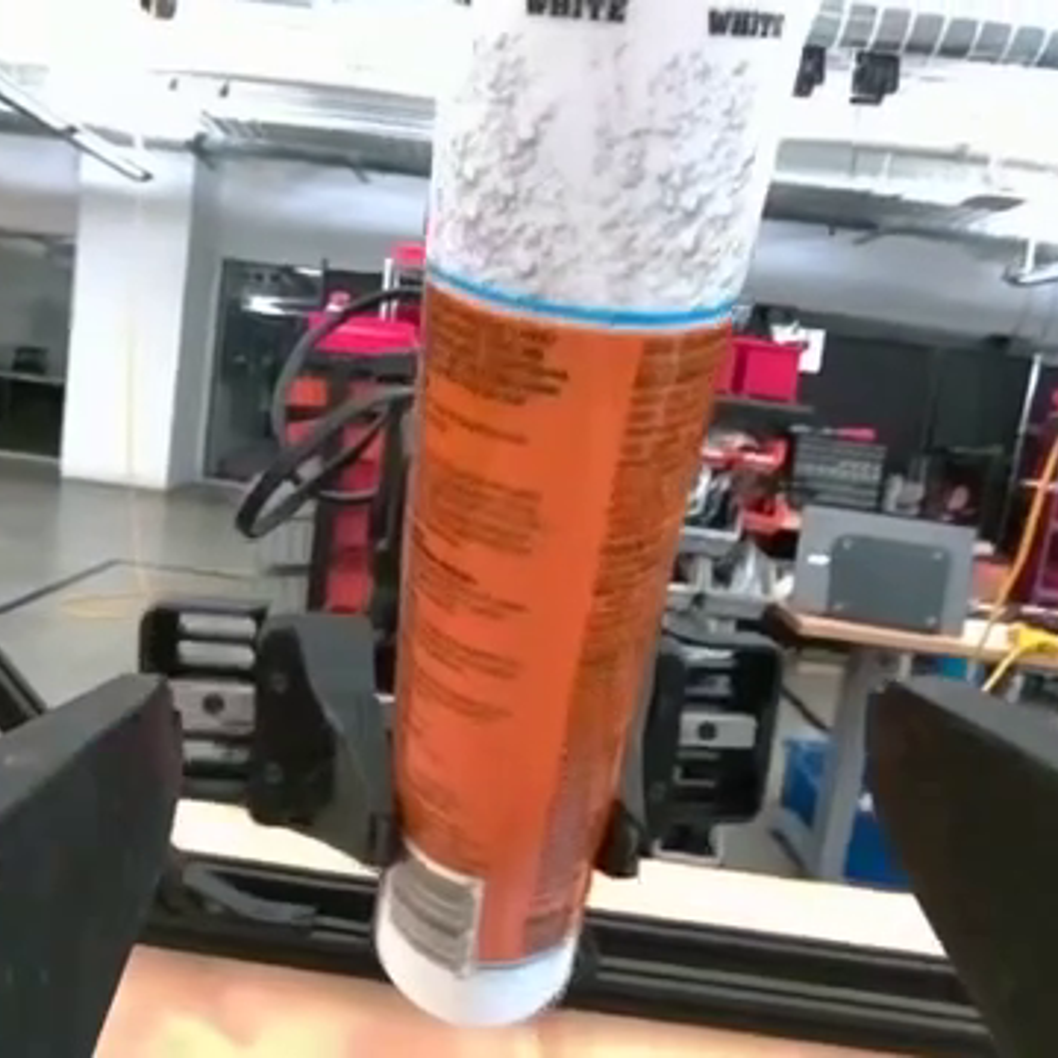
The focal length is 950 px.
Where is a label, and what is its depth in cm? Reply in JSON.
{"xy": [565, 401], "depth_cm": 13.6}
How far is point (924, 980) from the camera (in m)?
0.54
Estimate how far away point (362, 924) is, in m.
0.52
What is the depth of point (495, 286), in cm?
13.4
